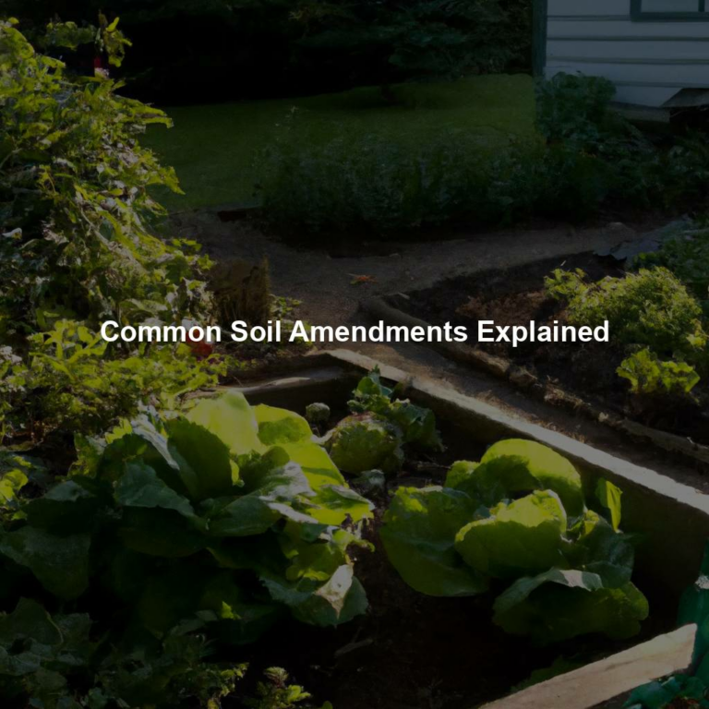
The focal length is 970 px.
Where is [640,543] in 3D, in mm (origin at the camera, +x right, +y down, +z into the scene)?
(698, 461, 2373)

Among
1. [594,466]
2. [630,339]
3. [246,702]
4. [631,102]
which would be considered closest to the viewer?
[246,702]

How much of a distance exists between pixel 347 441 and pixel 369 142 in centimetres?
540

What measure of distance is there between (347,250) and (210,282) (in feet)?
7.08

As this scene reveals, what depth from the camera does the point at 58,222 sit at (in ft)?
12.5

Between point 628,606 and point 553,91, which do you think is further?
point 553,91

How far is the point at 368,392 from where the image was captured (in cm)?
324

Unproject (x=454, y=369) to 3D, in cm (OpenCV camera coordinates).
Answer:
(49, 7, 471)

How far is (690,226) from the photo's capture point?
6773mm

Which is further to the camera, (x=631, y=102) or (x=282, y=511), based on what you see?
(x=631, y=102)

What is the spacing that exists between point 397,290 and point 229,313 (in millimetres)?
1419

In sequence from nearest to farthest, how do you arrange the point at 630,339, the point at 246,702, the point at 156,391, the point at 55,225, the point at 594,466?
the point at 246,702
the point at 594,466
the point at 156,391
the point at 55,225
the point at 630,339

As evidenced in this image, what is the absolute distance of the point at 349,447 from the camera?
9.53 ft

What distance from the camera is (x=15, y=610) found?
2014 mm

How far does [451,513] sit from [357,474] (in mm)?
670

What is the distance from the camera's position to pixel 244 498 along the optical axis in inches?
81.2

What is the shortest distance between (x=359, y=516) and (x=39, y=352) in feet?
4.63

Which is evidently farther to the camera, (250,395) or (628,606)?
(250,395)

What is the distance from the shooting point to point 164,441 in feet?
7.20

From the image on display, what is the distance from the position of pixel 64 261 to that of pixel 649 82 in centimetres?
676

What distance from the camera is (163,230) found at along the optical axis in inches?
186

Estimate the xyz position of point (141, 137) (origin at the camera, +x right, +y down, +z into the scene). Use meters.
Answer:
(-2.73, -2.79, 12.47)

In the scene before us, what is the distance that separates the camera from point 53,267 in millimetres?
3734
